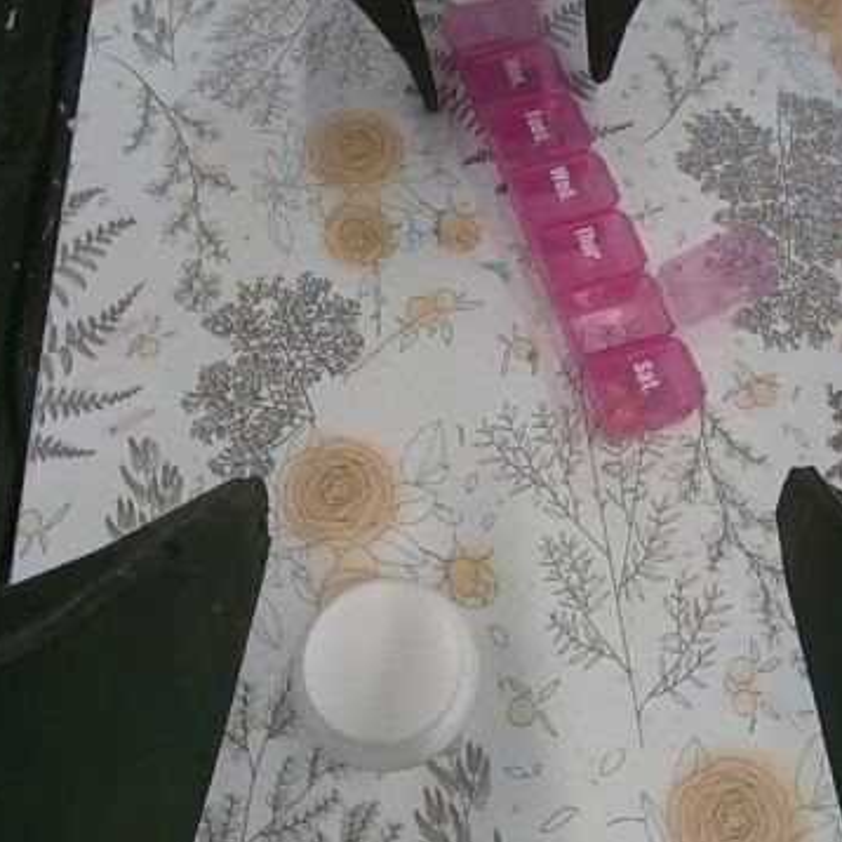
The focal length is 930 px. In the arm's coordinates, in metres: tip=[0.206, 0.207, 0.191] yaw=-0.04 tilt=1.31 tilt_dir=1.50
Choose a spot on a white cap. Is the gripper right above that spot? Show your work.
White cap: at (386, 659)
Going straight down, the gripper lands at: (481, 622)
Gap right in the picture ~ -0.024 m
Gap up in the picture ~ -0.013 m
Picture right, in the arm's axes = (cos(yaw), sin(yaw)) = (cos(-0.04), sin(-0.04)) = (0.999, -0.040)
Picture up, in the arm's axes = (-sin(yaw), cos(yaw)) = (0.040, 0.999)
Move = gap right * picture right + gap up * picture up = -0.024 * (0.999, -0.040) + (-0.013) * (0.040, 0.999) = (-0.024, -0.012) m
New position = tip + move = (0.206, 0.207) + (-0.024, -0.012) = (0.182, 0.195) m
Length of the move = sqrt((-0.024)**2 + (-0.012)**2) = 0.027 m
Lined up (within 0.02 m)? 0.027 >= 0.02, so no
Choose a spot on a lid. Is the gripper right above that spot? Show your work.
Lid: at (711, 278)
Going straight down, the gripper lands at: (481, 622)
Gap right in the picture ~ 0.093 m
Gap up in the picture ~ 0.151 m
Picture right, in the arm's axes = (cos(yaw), sin(yaw)) = (cos(-0.04), sin(-0.04)) = (0.999, -0.040)
Picture up, in the arm's axes = (-sin(yaw), cos(yaw)) = (0.040, 0.999)
Move = gap right * picture right + gap up * picture up = 0.093 * (0.999, -0.040) + 0.151 * (0.040, 0.999) = (0.099, 0.147) m
New position = tip + move = (0.206, 0.207) + (0.099, 0.147) = (0.305, 0.354) m
Length of the move = sqrt(0.099**2 + 0.147**2) = 0.177 m
Lined up (within 0.02 m)? 0.177 >= 0.02, so no
